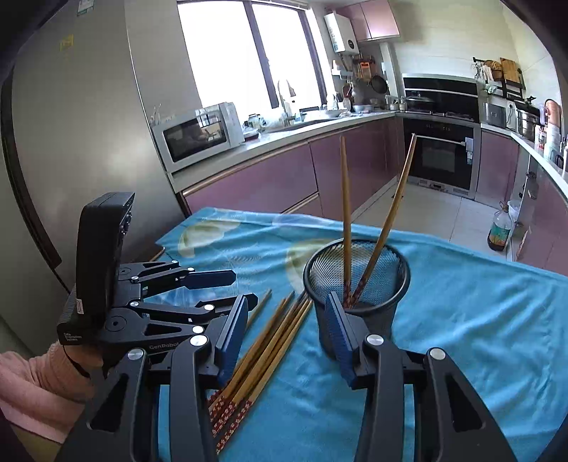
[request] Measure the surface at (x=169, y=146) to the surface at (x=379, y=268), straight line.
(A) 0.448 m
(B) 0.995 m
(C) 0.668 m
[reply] B
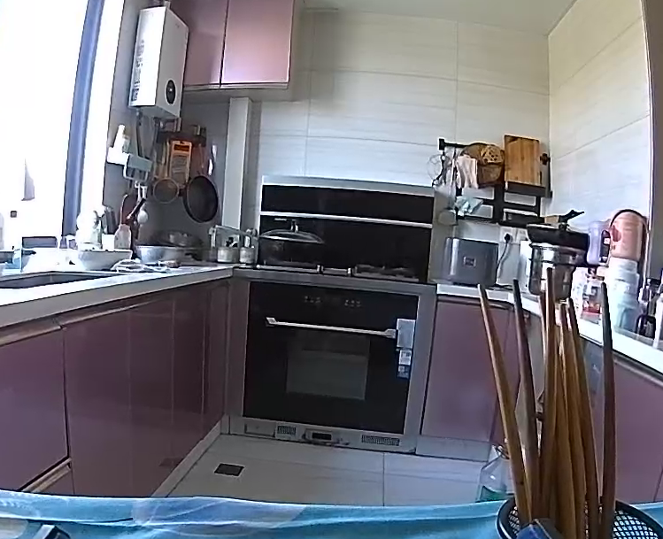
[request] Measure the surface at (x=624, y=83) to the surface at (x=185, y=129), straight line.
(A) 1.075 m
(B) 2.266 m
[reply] B
